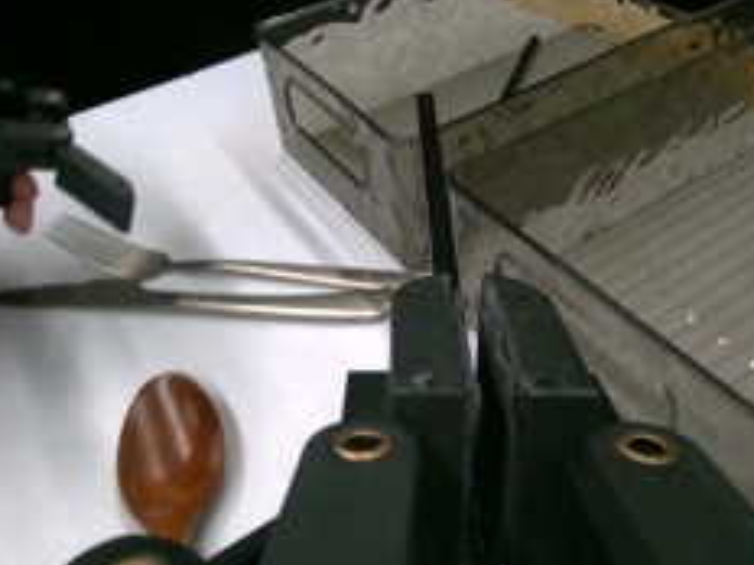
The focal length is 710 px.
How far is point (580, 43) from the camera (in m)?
0.49
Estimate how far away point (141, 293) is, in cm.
34.9
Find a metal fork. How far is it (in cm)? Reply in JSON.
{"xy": [102, 251], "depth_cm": 37.4}
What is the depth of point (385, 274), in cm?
33.9
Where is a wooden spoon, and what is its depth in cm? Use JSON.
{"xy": [170, 452], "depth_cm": 25.7}
